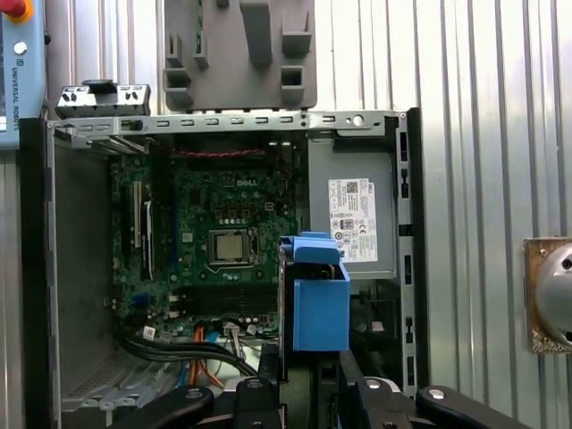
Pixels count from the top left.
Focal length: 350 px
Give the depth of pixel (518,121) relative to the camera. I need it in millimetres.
It's about 492 mm away.

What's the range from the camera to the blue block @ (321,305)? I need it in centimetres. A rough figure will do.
12 cm from the camera.

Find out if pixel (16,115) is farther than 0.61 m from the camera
Nope

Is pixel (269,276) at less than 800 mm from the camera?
Yep

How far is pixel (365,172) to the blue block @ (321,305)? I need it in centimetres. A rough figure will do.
It comes to 23 cm.

